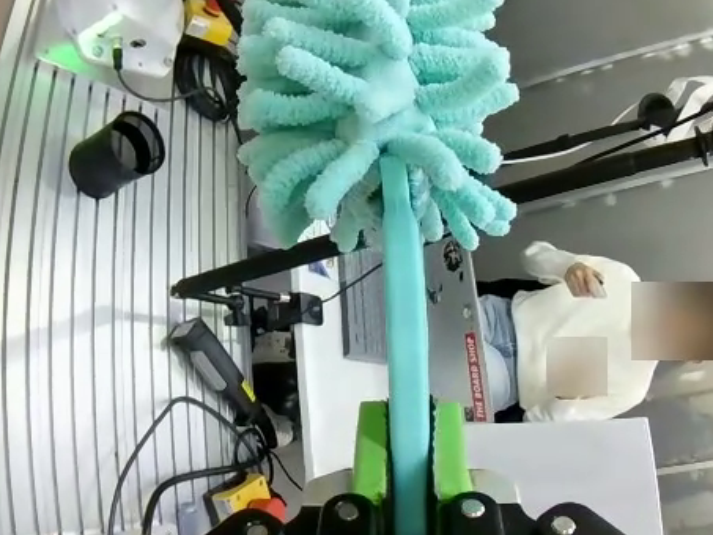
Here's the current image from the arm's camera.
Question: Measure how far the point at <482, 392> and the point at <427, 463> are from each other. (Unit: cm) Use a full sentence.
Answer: The segment joining the point at <482, 392> and the point at <427, 463> has a length of 91.2 centimeters.

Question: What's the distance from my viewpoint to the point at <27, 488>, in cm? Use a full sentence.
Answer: In this image, the depth of the point at <27, 488> is roughly 51.3 centimeters.

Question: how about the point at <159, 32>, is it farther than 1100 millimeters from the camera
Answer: no

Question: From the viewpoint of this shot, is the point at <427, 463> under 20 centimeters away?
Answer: yes

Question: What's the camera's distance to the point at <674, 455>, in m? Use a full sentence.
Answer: The distance between the lens and the point at <674, 455> is 2.046 meters.

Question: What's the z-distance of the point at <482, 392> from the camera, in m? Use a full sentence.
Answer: Along the camera's viewing axis, the point at <482, 392> is 0.991 meters out.

